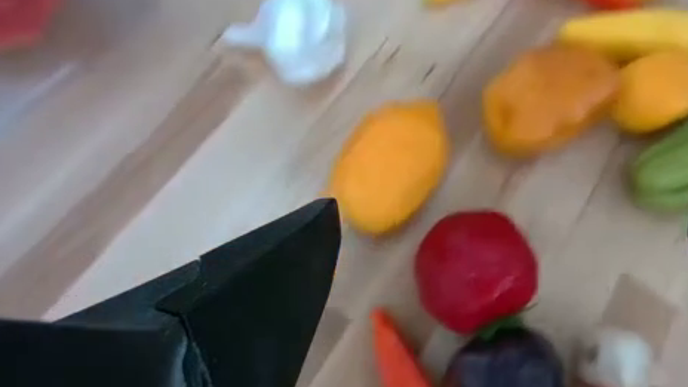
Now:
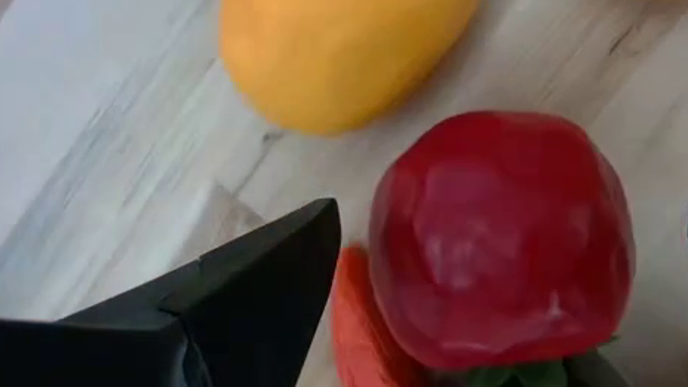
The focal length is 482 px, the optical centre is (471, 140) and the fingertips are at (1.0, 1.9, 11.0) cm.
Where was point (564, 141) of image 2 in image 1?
[497, 217]
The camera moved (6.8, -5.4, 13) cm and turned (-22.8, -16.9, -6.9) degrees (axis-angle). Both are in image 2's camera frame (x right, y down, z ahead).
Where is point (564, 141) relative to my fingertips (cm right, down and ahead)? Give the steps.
Match in image 1: (497, 217)
Lens distortion: small
With the camera's turn undone = (497, 217) rotated by (22.8, 16.9, 6.9) degrees = (651, 32)
Shift in y = 32 - 141 = -109 px
Pixels from centre = 32 - 140 = -108 px
Depth = (focal length * move down - pixels from centre * move ahead) / shift = (482 * (-5.4) - (-108) * 13) / (-109) = (-2602.8 - (-1404)) / (-109) = -1198.8 / (-109) = 11.0 cm
Right of the camera = (x - centre x) * depth / focal length = (564 - 471) * 11.0 / 482 = 2.1 cm
Down from the camera = (y - centre y) * depth / focal length = (141 - 140) * 11.0 / 482 = 0.0 cm
From the fingertips = (right, down, depth) - fingertips = (2.1, 0.0, 11.0) - (1.0, 1.9, 11.0) = (1.1, -1.9, 0.0) cm
If I closed now, would that point be between the fingertips? maybe
